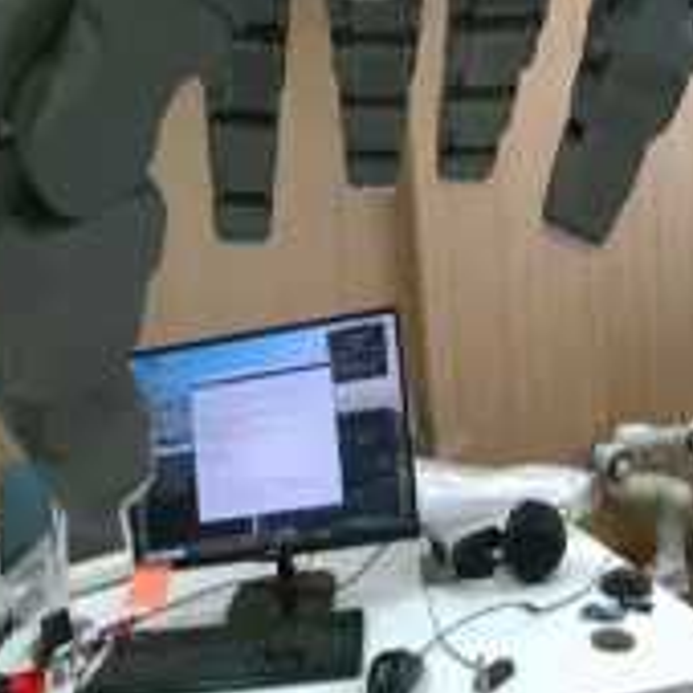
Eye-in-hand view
1. Can the camera see the monitor right now?
Yes
2. how far is the keyboard near (226, 654) from the spot at pixel (564, 352) in real life
In meters, please. Reply in plain English. Write missing for anything that's not in the picture.
Somewhere around 2.07 m.
